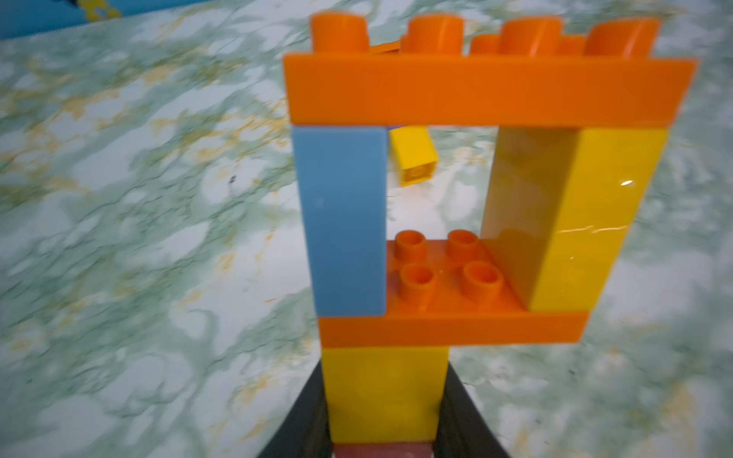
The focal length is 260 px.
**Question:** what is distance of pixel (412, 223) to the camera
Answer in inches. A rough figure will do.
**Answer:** ~9 inches

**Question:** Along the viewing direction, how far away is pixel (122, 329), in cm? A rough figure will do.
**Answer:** ~19 centimetres

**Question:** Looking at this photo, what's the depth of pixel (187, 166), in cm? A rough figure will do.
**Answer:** ~25 centimetres

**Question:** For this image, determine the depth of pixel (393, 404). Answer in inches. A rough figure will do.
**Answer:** ~3 inches

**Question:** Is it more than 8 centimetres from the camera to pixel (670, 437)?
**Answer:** yes

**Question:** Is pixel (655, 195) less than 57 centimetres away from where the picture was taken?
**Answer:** yes

